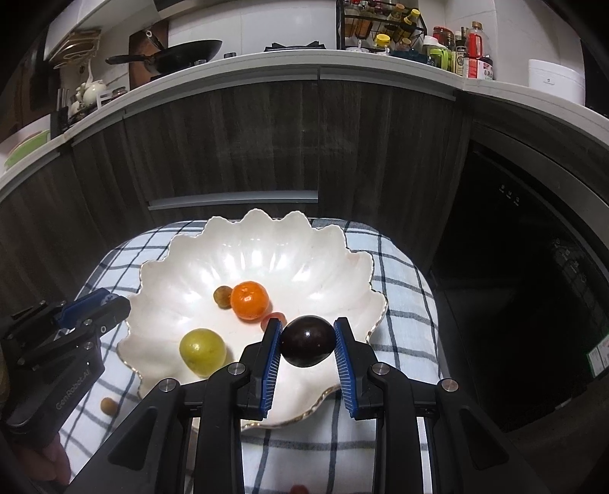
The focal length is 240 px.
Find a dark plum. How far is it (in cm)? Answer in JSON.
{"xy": [307, 340], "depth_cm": 10.4}
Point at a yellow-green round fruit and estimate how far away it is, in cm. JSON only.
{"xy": [201, 347], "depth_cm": 19.0}
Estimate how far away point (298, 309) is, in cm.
27.6
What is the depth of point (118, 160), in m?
0.54
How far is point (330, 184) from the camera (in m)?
0.62
